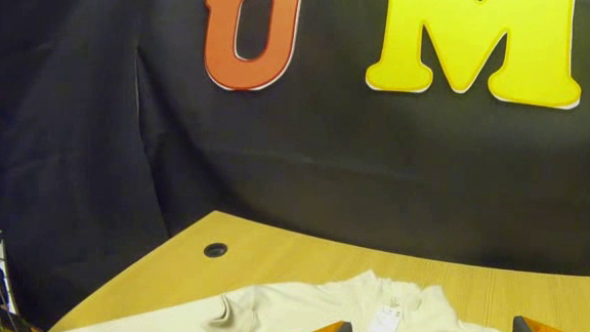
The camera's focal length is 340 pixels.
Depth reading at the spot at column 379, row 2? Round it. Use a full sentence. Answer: From the look of it, the spot at column 379, row 2 is 0.51 meters from the camera.
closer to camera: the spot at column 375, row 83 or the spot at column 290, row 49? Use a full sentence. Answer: Comparing the spot at column 375, row 83 and the spot at column 290, row 49, the smaller distance from the camera belongs to the spot at column 375, row 83.
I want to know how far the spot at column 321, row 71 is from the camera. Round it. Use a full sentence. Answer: The picture puts the spot at column 321, row 71 at a depth of 0.60 meters.
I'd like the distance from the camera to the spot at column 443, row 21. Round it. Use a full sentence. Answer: The depth of the spot at column 443, row 21 is 0.45 meters.
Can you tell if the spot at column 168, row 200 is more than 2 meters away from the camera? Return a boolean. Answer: false
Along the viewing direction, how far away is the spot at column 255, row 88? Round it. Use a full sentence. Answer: Seen from the camera, the spot at column 255, row 88 lies at a depth of 0.71 meters.
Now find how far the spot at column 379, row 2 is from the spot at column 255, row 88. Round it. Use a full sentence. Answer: The direct distance between the spot at column 255, row 88 and the spot at column 379, row 2 works out to 0.33 meters.
